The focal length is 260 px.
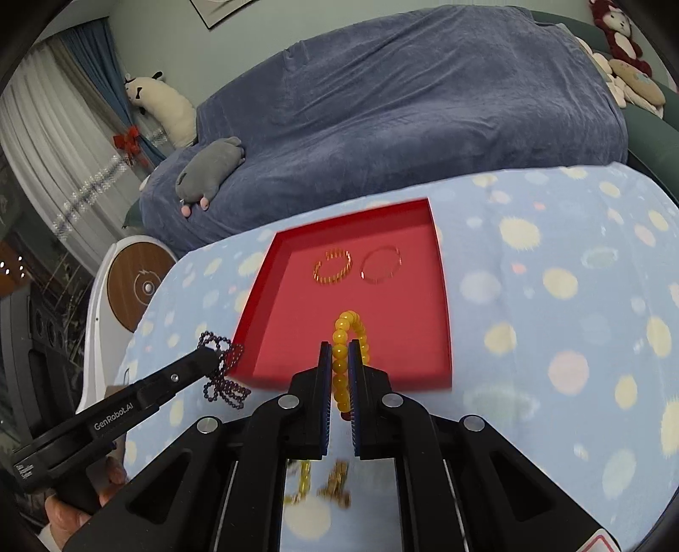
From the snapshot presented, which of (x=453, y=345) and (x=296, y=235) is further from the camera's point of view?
(x=296, y=235)

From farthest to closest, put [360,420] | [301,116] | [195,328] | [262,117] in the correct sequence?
[262,117]
[301,116]
[195,328]
[360,420]

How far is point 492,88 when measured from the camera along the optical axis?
0.702m

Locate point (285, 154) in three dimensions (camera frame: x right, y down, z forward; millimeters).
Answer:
(-239, -564, 1015)

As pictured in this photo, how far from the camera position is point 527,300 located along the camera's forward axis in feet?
0.755

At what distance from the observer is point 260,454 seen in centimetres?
5.2

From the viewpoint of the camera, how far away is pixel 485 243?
0.980 feet

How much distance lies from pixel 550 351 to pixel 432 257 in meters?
0.185

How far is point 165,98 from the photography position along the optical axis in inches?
44.79

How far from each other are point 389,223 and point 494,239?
0.491 feet

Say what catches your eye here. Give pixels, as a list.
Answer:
- yellow bead bracelet (348, 340)

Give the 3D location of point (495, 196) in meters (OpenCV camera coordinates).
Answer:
(0.239, -0.138, 0.341)

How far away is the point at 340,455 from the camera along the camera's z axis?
0.212 m

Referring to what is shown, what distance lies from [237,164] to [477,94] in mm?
1169

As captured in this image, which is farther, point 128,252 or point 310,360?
point 128,252

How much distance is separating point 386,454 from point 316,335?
255 millimetres

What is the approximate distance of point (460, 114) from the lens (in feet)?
2.296

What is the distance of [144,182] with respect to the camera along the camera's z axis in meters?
1.087
